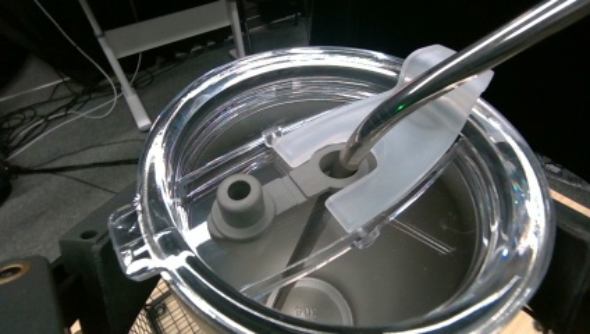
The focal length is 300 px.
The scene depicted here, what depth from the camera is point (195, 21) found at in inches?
71.05

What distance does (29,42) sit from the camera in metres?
1.57

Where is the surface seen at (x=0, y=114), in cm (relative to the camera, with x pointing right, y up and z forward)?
(-163.4, 29.1, 166.7)

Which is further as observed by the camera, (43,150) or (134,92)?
(134,92)

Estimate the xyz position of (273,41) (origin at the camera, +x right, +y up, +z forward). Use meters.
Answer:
(-0.163, 0.943, 2.252)

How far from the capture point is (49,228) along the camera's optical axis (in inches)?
47.07

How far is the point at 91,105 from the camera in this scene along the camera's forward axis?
176.2cm

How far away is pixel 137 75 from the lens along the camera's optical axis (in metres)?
1.93

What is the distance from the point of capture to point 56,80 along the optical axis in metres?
1.83

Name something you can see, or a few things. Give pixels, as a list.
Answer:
- metal straw [447,63]
- clear lid [210,139]

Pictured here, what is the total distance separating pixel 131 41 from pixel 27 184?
0.88 m

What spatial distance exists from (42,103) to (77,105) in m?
0.22

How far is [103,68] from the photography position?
1.76 m

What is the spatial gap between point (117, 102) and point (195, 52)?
684 millimetres

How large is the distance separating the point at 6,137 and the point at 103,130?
0.51 m

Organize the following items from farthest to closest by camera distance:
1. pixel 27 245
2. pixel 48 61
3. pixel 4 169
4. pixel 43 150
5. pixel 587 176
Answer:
pixel 48 61 → pixel 43 150 → pixel 4 169 → pixel 27 245 → pixel 587 176

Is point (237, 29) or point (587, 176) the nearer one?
point (587, 176)

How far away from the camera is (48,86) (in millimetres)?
1809
